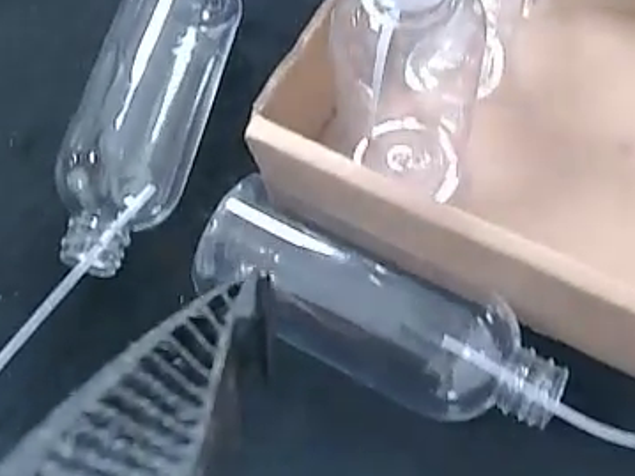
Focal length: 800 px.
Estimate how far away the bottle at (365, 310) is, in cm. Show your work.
True size ≈ 11.4 cm
Endpoints: (206, 226), (535, 399)
Size in pixels = √((535 - 206)² + (399 - 226)²) = 372 px
Distance from the camera = focal length × true size / size in pixels = 800 × 11.4 / 372 = 24.5 cm
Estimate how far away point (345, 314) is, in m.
0.247
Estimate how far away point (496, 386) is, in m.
0.237
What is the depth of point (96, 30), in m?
0.326
